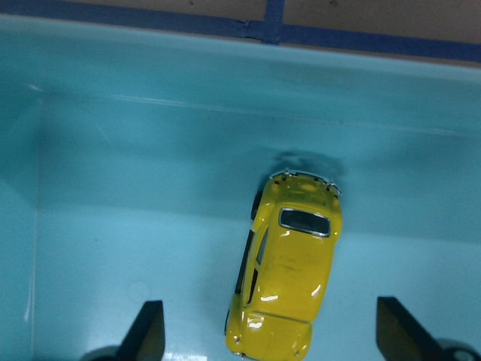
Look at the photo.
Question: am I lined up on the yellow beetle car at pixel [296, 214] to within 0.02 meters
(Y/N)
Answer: N

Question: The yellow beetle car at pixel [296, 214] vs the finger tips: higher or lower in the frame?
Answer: higher

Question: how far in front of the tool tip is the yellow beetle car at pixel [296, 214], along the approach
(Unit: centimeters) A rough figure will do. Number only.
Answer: 2

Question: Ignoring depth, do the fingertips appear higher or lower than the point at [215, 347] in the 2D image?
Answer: higher

